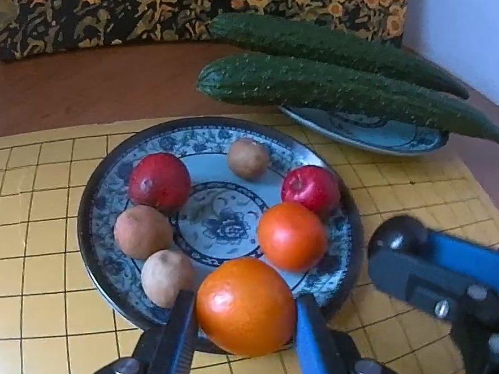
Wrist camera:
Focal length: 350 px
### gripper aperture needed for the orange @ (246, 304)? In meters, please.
I'd put it at 0.031 meters.

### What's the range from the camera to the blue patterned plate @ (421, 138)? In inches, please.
It's 10.1 inches away.

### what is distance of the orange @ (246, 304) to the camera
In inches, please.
Maybe 4.1 inches.

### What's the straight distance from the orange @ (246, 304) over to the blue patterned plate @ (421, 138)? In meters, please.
0.230 meters or so.

